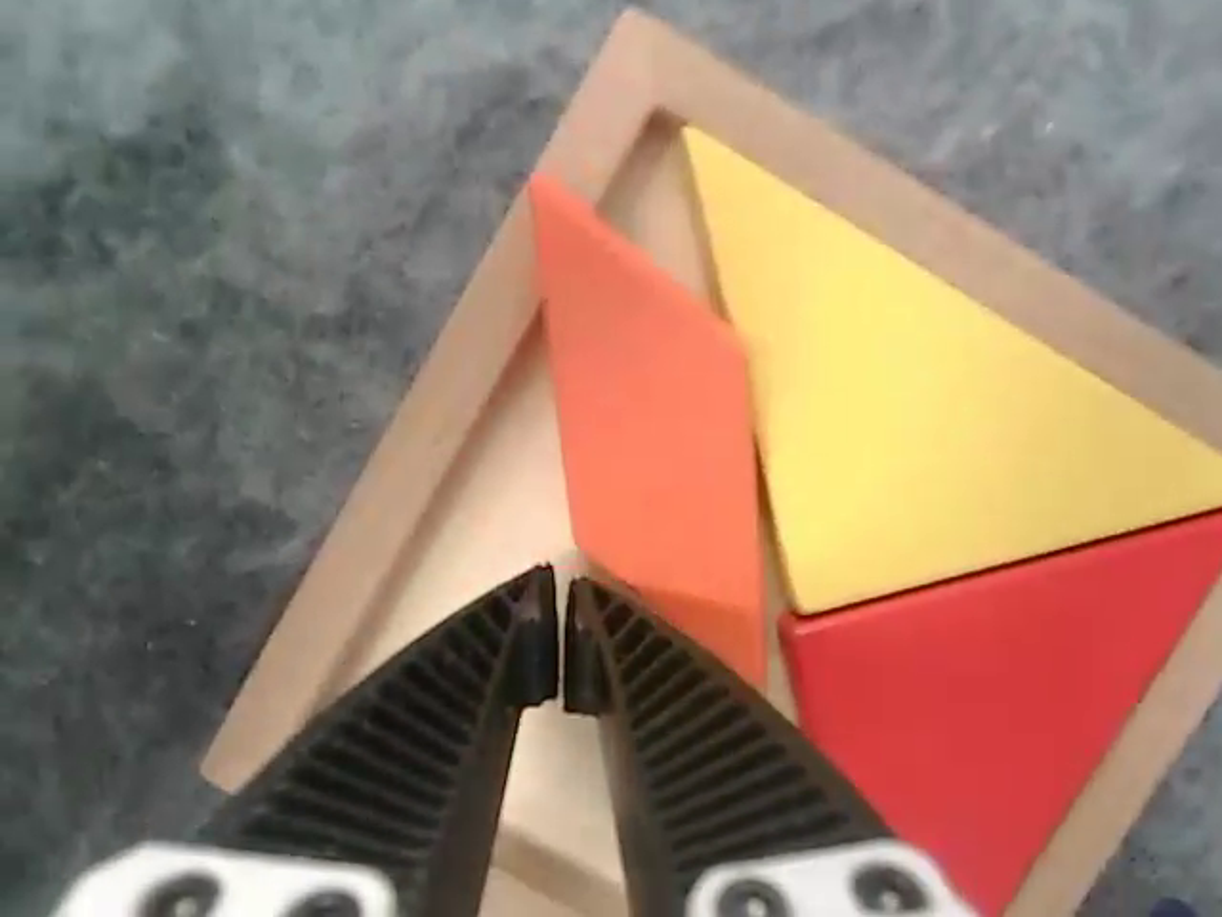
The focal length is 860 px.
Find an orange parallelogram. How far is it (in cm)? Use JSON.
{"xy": [650, 461], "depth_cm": 11.5}
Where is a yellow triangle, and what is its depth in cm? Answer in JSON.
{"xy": [917, 423], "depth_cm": 11.8}
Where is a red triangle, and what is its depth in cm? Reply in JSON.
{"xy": [993, 690], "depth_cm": 12.0}
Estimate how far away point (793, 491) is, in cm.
11.8
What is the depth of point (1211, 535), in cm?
11.8
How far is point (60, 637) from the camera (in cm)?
12.6
